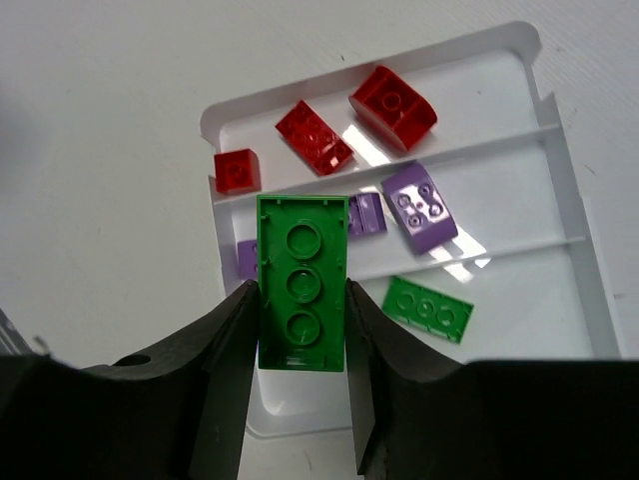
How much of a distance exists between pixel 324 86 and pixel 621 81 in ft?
0.741

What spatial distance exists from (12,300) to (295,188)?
1.043 ft

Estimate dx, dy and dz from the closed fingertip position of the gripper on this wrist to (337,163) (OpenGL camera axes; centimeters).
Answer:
(2.1, 8.1, -16.0)

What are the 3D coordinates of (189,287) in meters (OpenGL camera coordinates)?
(-0.118, -0.038, -0.353)

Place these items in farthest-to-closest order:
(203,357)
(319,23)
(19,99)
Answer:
(19,99) → (319,23) → (203,357)

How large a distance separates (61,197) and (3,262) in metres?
0.093

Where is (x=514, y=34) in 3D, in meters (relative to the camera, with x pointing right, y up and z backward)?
(0.145, 0.157, -0.288)

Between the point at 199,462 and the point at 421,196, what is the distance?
0.236 m

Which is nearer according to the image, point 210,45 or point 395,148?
point 395,148

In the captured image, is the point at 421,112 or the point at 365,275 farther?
the point at 365,275

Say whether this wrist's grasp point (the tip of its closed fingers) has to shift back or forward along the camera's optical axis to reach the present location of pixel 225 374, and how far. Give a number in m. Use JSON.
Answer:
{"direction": "back", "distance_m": 0.062}

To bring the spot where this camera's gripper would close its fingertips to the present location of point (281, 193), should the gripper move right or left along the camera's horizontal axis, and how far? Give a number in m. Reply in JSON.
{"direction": "left", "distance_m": 0.026}

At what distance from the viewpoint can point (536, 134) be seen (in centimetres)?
28.1

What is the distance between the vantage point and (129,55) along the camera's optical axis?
37.6cm

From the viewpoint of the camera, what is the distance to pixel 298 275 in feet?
0.461

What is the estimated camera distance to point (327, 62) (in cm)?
33.8

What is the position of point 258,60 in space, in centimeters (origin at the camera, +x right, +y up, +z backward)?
(-5.6, 16.7, -35.0)

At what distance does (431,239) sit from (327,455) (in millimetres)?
198

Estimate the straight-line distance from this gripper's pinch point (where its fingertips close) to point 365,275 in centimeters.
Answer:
17.1

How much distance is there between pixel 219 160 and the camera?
32.5cm

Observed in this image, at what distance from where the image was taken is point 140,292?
363mm

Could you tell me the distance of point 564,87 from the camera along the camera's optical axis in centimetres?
30.1

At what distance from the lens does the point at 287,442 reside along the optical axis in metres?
0.330

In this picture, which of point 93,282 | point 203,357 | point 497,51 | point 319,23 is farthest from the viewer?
point 93,282

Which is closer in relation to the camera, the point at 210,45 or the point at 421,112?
the point at 421,112

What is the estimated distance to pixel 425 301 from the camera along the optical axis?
0.302 m

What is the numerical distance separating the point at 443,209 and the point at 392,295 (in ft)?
0.259
